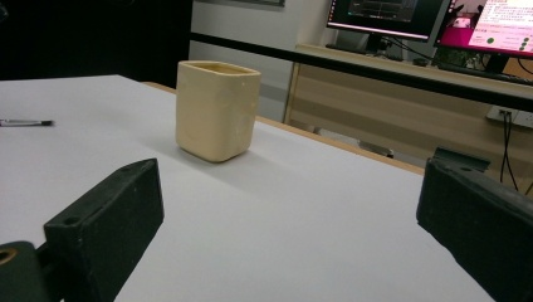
estimated width of the cup located at (x=216, y=110): 99 mm
the cup located at (x=216, y=110) vs the brush located at (x=24, y=123) closest: The cup
